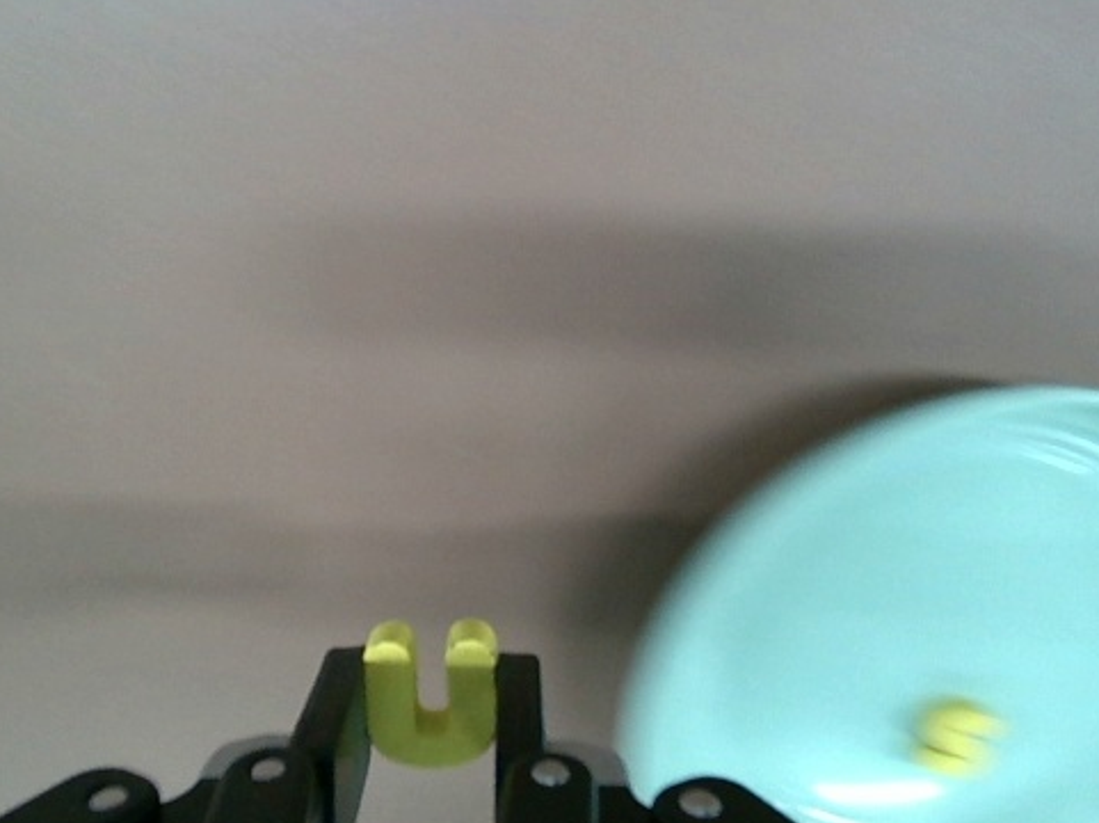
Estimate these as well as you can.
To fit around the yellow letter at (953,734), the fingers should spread 2.6 centimeters.
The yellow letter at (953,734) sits 26.6 centimeters from the camera.
